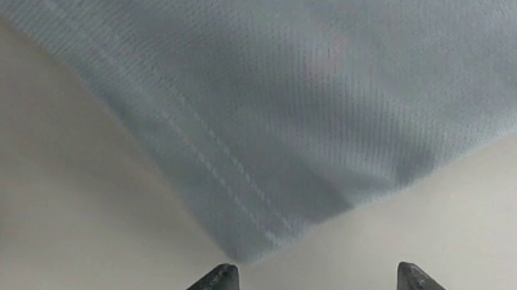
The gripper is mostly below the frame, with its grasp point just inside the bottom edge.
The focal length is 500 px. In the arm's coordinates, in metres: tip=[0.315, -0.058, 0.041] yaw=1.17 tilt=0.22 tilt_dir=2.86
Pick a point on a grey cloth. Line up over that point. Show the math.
Grey cloth: at (299, 57)
Where the gripper would land: (318, 219)
Error right in the picture ≈ -0.005 m
Error up in the picture ≈ 0.058 m
Picture right, in the arm's axes = (cos(yaw), sin(yaw)) = (cos(1.17), sin(1.17)) = (0.390, 0.921)
Picture up, in the arm's axes = (-sin(yaw), cos(yaw)) = (-0.921, 0.390)
Move = error right × picture right + error up × picture up = -0.005 × (0.390, 0.921) + 0.058 × (-0.921, 0.390) = (-0.055, 0.018) m
New position = tip + move = (0.315, -0.058) + (-0.055, 0.018) = (0.260, -0.040) m
Length of the move = √((-0.055)² + 0.018²) = 0.058 m
Lined up already (within 0.02 m)? 0.058 ≥ 0.02, so no
